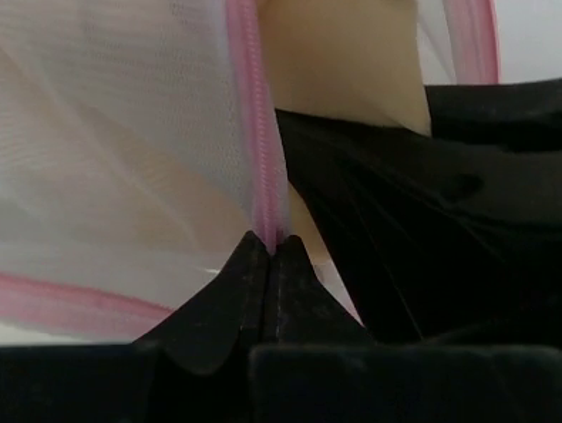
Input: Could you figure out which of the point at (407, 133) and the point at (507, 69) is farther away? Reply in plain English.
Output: From the camera's viewpoint, the farther of the point at (407, 133) and the point at (507, 69) is the point at (507, 69).
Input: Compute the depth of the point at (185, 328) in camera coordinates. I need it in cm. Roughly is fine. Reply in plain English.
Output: Seen from the camera, the point at (185, 328) lies at a depth of 9 centimeters.
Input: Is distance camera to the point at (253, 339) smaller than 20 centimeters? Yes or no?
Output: Yes
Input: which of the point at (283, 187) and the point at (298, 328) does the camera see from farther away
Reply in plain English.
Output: Between the point at (283, 187) and the point at (298, 328), the more distant from the lens is the point at (283, 187).
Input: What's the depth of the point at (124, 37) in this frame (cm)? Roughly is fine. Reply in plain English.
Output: The point at (124, 37) sits 16 centimeters from the camera.
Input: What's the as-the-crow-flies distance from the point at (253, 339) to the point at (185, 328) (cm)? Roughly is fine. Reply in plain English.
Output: The point at (185, 328) lies at a distance from the point at (253, 339) of about 1 centimeter.
